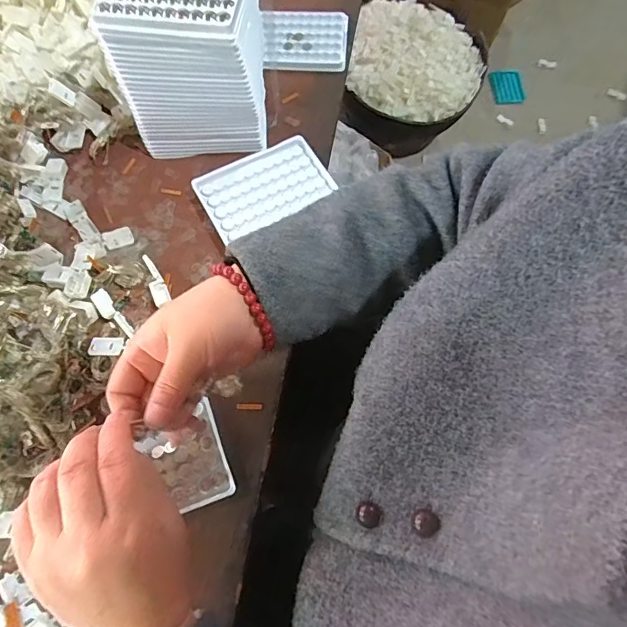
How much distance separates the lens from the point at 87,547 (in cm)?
20.7

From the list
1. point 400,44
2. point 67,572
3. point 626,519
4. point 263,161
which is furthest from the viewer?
point 400,44

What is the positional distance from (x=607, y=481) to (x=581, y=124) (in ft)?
6.061

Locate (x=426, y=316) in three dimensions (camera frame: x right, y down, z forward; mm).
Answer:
(65, 2, 268)

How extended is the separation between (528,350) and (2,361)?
0.398 m

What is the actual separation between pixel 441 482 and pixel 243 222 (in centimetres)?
30.9

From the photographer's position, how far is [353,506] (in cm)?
27.0

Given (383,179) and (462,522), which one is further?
(383,179)

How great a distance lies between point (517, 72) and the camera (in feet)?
5.490

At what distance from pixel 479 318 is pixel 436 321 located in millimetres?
23

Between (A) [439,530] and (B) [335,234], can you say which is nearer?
(A) [439,530]

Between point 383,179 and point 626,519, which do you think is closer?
point 626,519

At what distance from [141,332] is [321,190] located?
0.263 metres

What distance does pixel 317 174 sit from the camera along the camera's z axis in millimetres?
487

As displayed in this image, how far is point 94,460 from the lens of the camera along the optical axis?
0.231m

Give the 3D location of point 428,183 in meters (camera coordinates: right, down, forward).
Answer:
(0.085, -0.097, 0.349)

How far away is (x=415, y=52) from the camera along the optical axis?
49.19 inches

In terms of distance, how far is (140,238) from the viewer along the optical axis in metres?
0.465

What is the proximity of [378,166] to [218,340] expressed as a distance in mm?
852

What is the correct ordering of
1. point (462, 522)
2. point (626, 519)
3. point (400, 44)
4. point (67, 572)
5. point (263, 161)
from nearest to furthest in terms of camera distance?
point (626, 519), point (67, 572), point (462, 522), point (263, 161), point (400, 44)

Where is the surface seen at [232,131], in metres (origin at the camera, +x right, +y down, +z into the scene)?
(-0.086, -0.192, 0.481)

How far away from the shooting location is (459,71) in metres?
1.312

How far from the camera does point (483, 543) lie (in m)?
0.229
